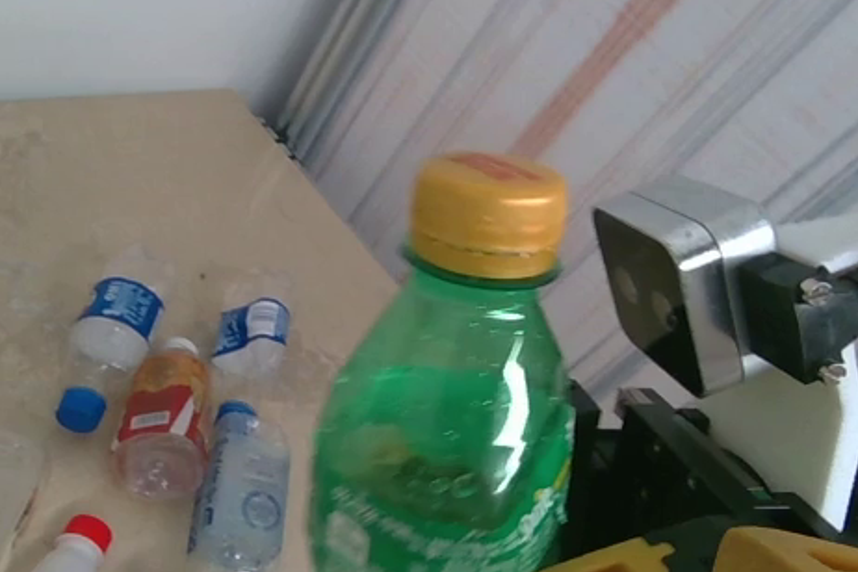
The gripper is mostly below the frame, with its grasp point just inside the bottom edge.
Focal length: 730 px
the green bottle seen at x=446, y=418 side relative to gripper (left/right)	right
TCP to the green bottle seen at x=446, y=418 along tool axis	5.0cm
